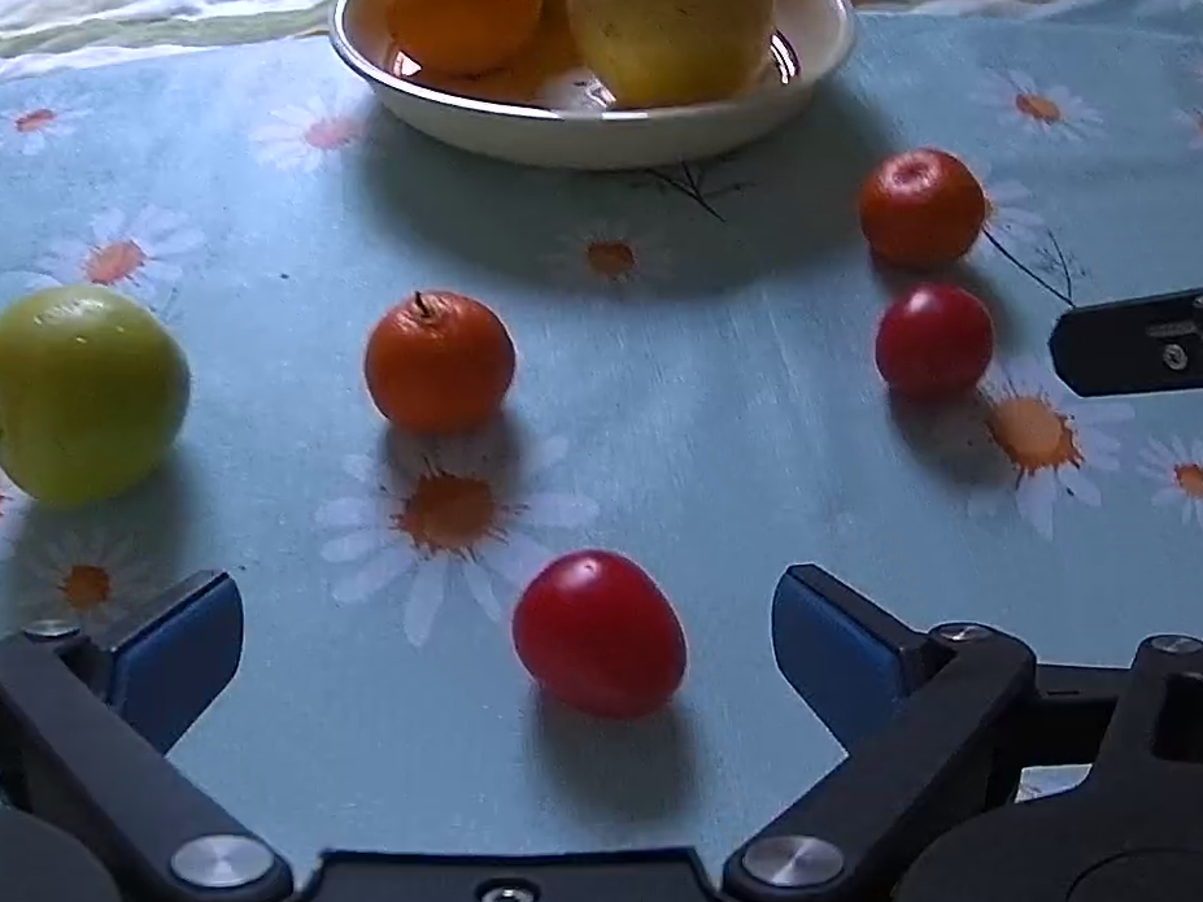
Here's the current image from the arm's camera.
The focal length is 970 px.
Query: If the green apple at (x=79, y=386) were spun around to face directly toward the red tomato at (x=598, y=632), which side of the picture would it be facing, right or left?
Result: Right
Query: If this photo were printed on thin paper and viewed through the back against a light, would the red tomato at (x=598, y=632) appear to the right or left of the green apple?
Result: Left
Query: Would a line sliding down from the top of the photo reach the green apple before the red tomato at (x=598, y=632)?
Result: Yes
